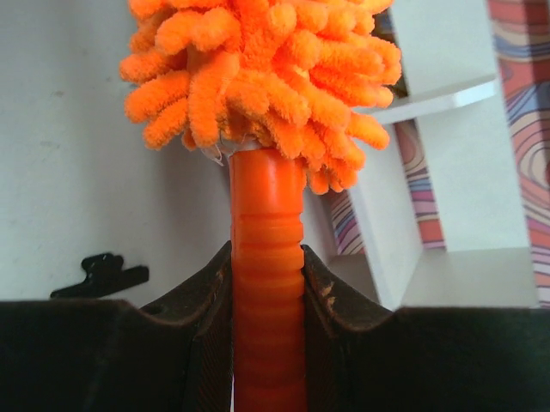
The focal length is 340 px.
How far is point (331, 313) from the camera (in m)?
0.07
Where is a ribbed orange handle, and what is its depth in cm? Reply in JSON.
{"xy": [268, 182], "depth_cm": 10.2}
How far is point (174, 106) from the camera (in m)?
0.09
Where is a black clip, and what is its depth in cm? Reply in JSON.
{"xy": [106, 279], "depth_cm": 35.0}
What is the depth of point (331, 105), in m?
0.09
